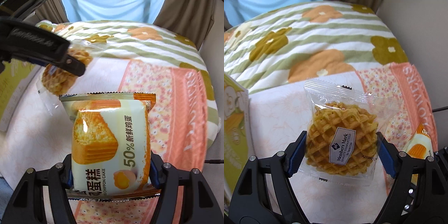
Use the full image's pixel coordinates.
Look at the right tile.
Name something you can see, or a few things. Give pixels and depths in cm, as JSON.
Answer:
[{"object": "white floral cloth", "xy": [276, 117], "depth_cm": 16.5}]

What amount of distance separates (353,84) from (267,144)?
0.633 ft

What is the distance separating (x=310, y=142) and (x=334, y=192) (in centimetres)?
12.6

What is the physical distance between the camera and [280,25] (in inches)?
15.45

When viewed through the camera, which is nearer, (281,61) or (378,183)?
(378,183)

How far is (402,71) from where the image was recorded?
21.1 cm

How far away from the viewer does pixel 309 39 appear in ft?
1.268

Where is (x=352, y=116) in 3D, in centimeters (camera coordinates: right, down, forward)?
(1.5, 0.4, 9.5)

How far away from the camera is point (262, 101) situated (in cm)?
16.6

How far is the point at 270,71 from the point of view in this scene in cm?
32.9

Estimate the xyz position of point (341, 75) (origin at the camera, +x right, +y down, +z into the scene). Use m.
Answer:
(0.012, -0.073, 0.205)

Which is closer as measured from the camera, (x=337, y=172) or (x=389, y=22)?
(x=337, y=172)

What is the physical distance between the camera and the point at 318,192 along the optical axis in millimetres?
147

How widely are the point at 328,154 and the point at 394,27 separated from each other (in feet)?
2.984

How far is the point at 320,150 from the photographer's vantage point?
0.097m

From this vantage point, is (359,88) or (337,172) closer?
(337,172)

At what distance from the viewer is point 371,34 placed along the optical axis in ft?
1.414

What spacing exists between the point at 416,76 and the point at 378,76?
0.348 ft
